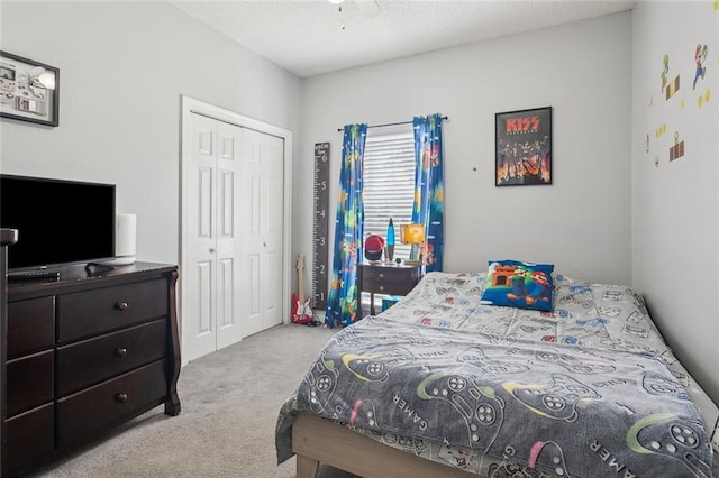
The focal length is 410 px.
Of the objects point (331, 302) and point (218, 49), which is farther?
point (331, 302)

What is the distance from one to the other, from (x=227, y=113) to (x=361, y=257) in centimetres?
183

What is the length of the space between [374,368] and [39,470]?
1.61m

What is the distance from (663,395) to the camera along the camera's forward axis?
4.23 feet

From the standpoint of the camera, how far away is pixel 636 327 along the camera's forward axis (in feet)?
7.07

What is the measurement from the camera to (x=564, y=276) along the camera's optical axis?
123 inches

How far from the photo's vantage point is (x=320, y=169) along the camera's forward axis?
4.37 meters

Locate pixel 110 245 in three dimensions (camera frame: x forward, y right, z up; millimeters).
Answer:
(2297, -1410, -35)

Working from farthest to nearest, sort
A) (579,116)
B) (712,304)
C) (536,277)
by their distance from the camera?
1. (579,116)
2. (536,277)
3. (712,304)

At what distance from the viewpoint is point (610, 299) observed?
259 centimetres

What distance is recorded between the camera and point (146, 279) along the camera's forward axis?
7.24 feet

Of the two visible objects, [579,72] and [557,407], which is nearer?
[557,407]

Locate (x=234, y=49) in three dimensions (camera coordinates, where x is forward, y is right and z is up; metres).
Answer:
(3.60, -1.11, 1.68)

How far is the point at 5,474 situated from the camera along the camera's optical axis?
5.21 ft

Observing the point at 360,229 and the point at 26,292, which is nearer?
the point at 26,292

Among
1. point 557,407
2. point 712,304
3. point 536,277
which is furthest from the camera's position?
point 536,277

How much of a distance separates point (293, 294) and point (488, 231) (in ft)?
7.16

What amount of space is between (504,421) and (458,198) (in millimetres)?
2627

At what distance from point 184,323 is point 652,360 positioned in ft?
9.86

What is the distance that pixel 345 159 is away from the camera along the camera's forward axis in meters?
4.13

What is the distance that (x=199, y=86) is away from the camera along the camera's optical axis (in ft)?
10.7

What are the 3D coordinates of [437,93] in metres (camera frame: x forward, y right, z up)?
(3.79, 0.73, 1.36)

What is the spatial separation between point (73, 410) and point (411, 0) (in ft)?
10.6
